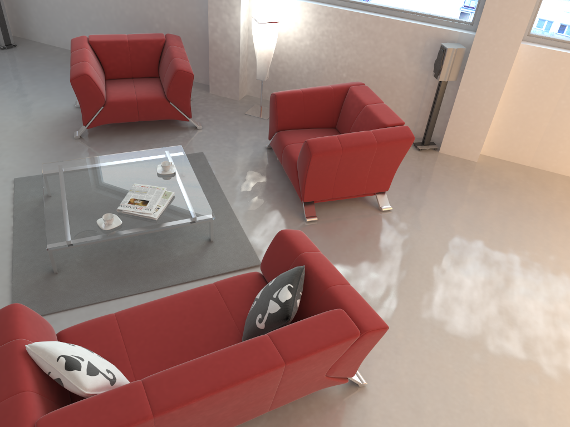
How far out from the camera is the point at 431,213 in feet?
14.5

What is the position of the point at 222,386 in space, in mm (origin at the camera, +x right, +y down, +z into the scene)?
(-264, 732, 2084)

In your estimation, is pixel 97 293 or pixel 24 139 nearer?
pixel 97 293

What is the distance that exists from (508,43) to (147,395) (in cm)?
423

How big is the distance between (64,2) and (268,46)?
122 inches

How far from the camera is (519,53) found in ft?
15.3

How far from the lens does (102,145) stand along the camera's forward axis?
193 inches

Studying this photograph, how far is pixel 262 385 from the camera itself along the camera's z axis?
224cm

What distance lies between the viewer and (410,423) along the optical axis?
281 centimetres

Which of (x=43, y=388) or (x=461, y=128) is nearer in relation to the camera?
(x=43, y=388)

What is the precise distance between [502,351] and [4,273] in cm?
345

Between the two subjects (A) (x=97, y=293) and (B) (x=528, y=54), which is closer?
(A) (x=97, y=293)

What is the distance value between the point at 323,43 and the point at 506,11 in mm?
1829

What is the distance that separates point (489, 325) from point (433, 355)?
53cm

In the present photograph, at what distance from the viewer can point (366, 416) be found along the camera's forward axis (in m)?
2.82

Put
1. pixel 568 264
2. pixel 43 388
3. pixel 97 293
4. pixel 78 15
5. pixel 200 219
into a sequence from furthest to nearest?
pixel 78 15 → pixel 568 264 → pixel 200 219 → pixel 97 293 → pixel 43 388

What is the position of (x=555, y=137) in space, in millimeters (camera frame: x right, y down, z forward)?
(2714, -769, 4957)

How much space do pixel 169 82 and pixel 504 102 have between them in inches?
132

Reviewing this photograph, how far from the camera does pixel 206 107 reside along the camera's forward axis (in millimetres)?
5739

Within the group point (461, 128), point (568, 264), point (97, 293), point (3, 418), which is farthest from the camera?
point (461, 128)

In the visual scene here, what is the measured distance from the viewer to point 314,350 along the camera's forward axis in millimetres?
2265

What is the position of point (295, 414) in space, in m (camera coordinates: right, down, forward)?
(0.06, 1.14, 2.80)

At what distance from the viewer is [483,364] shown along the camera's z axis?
317 centimetres
